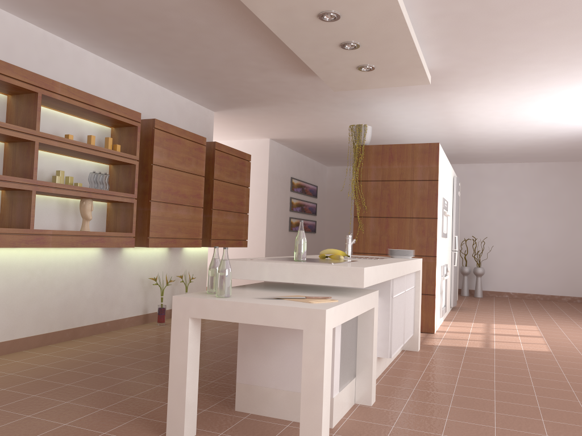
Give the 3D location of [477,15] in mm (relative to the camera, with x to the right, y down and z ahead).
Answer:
(1267, -1383, 3431)

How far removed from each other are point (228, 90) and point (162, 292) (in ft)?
7.36

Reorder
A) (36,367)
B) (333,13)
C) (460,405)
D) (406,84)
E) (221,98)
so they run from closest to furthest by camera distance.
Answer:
(460,405) < (333,13) < (36,367) < (406,84) < (221,98)

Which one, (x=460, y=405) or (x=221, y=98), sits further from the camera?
(x=221, y=98)

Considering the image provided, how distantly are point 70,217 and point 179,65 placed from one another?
1.70 m

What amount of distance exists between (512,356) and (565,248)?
5.63 metres

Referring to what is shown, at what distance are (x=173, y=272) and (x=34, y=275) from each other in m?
1.84

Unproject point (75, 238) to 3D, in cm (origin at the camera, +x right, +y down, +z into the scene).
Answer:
(-163, 16, 382)

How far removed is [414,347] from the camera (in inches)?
171

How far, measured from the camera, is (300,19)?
329 centimetres

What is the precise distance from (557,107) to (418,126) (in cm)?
170

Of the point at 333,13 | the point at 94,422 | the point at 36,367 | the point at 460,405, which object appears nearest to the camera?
the point at 94,422

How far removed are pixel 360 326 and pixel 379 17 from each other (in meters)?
1.94

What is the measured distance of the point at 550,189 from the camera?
9116 millimetres

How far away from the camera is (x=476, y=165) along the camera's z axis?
961 cm

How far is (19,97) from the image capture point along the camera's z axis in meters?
3.55

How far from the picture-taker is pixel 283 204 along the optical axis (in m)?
8.54

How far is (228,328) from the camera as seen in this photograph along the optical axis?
5.06 meters

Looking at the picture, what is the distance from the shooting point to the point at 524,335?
17.5 feet

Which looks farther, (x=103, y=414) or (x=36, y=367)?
(x=36, y=367)

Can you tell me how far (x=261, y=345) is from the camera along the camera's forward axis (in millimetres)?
2646

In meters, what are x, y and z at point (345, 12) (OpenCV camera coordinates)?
(0.34, -1.29, 3.16)

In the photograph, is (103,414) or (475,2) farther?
(475,2)
